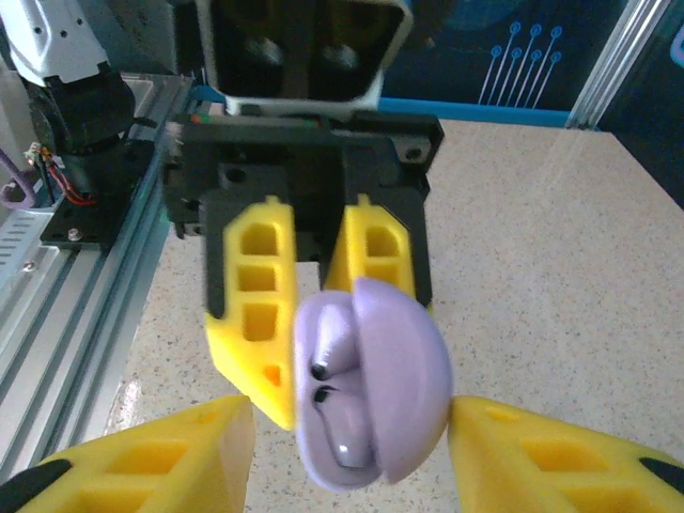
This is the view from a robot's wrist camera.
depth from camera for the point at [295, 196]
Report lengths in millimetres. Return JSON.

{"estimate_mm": 151}

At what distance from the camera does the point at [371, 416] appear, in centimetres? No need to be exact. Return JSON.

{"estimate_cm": 9}

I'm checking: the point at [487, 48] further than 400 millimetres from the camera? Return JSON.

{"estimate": true}

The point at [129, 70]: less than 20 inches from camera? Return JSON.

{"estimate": false}

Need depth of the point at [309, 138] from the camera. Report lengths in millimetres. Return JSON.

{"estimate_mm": 136}

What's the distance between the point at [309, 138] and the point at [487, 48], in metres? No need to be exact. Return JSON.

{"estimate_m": 0.72}

